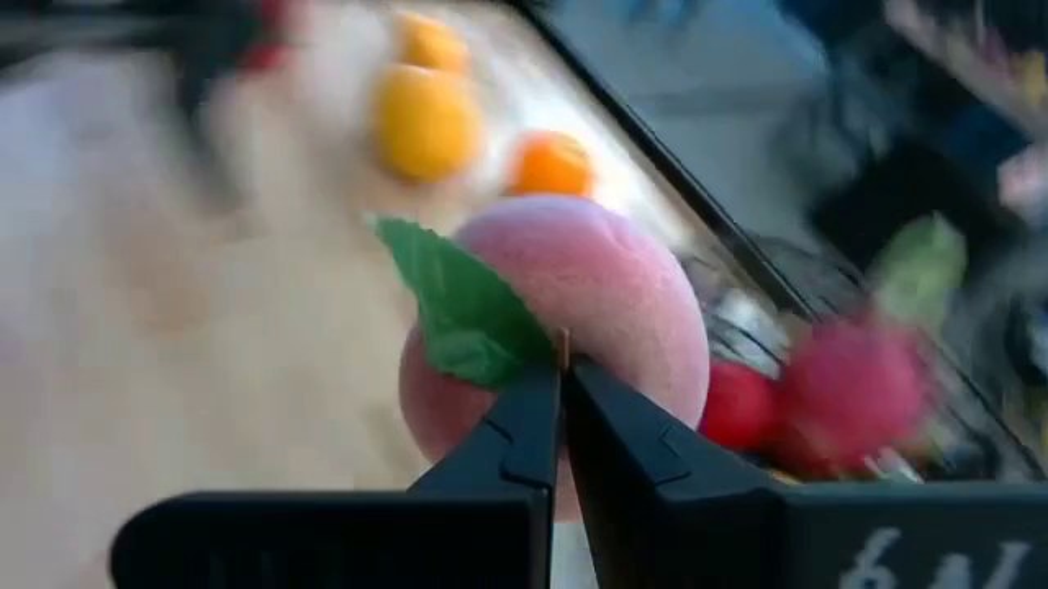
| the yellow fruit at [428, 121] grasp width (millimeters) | 76 |
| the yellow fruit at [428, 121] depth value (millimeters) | 375 |
